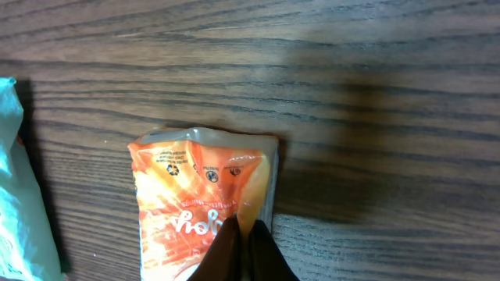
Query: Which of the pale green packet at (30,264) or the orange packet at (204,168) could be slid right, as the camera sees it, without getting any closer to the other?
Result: the orange packet
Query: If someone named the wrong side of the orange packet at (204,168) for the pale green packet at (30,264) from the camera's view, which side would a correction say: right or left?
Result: left
